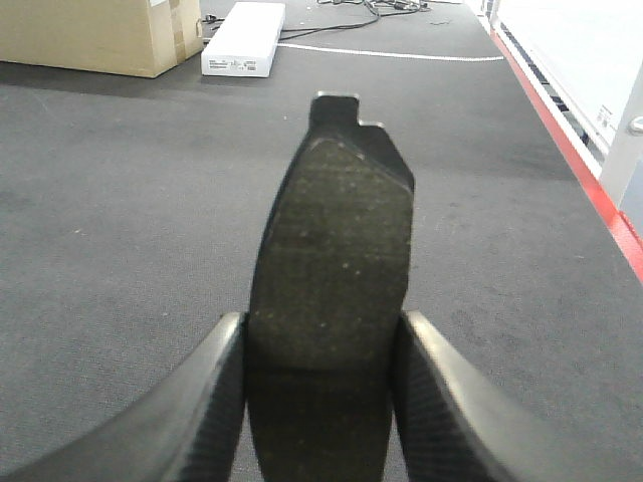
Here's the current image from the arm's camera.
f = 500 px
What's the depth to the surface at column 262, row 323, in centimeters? 11.4 cm
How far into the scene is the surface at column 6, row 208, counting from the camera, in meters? 0.593 m
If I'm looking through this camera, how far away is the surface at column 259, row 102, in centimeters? 92.6 cm
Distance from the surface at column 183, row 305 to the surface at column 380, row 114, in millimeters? 563 mm
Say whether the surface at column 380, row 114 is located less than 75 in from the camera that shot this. yes
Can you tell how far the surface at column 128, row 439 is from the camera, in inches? 2.7 in
